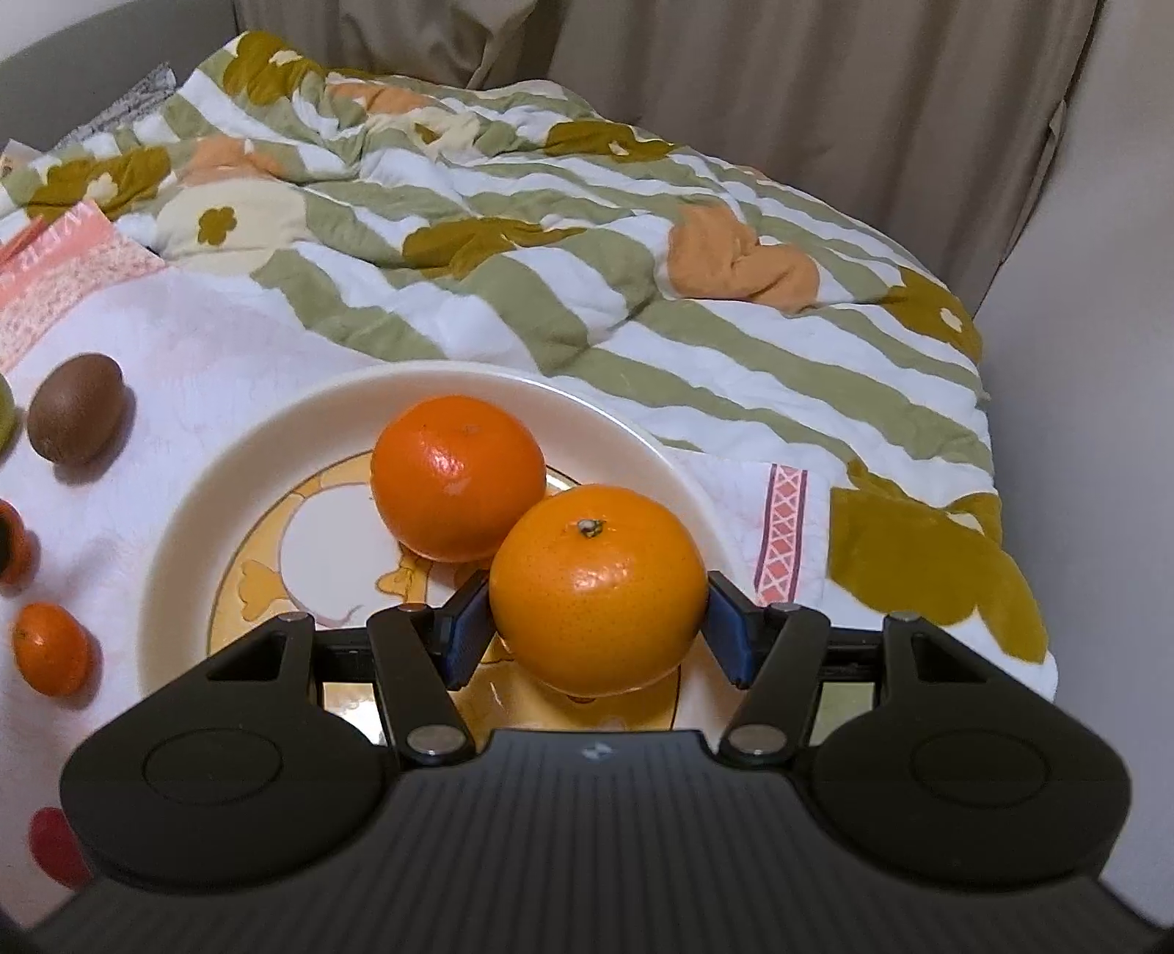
Prompt: Do you know how wide the larger orange @ [596, 581] is? Answer in inches. Format: JSON
Response: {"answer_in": 1.9}

Prompt: I'm wondering how far the larger orange @ [596, 581] is from the cream plate @ [279, 528]. Answer in inches. Format: JSON
Response: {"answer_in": 5.3}

Prompt: The larger orange @ [596, 581] or the cream plate, farther from camera? Format: JSON
Response: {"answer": "cream plate"}

